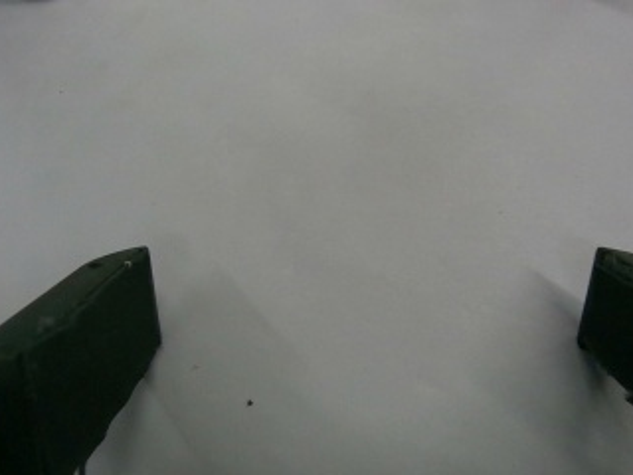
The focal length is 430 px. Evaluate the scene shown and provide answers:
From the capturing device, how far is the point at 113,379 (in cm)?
7.1

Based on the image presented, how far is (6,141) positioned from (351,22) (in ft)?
0.36

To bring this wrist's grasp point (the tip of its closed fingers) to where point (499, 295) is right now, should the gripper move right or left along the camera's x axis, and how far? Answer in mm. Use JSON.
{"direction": "right", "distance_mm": 30}

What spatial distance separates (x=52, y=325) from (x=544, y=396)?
3.61 inches

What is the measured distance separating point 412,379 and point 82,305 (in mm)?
65

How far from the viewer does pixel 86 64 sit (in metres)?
0.14

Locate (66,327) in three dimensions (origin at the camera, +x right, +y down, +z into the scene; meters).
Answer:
(-0.035, 0.013, 0.061)

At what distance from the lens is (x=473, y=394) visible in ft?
0.29

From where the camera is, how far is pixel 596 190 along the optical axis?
0.361ft

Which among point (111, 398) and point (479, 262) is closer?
point (111, 398)

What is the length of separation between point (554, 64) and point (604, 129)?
0.03m

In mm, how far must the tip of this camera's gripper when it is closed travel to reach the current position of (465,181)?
35

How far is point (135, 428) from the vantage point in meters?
0.09

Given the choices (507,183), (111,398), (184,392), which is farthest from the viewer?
(507,183)

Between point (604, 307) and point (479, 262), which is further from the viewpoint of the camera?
point (479, 262)

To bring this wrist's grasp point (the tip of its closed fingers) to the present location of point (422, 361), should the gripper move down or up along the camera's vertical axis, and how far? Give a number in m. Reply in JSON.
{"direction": "down", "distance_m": 0.021}

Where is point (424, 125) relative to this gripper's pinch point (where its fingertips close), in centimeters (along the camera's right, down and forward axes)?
(1.8, -3.8, 0.9)

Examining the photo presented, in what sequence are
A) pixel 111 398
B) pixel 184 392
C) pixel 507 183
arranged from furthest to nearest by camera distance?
pixel 507 183 > pixel 184 392 > pixel 111 398

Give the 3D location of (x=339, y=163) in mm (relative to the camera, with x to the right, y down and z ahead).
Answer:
(6, -20, 116)

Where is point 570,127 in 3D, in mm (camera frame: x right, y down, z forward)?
(72, -31, 120)

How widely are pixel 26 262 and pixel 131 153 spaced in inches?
1.49

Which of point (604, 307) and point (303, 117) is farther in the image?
point (303, 117)

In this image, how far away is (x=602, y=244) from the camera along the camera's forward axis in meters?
0.10

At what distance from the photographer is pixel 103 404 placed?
0.07 meters

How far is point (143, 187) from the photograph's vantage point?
0.377ft

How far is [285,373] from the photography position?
0.305 ft

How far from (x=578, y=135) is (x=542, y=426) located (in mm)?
79
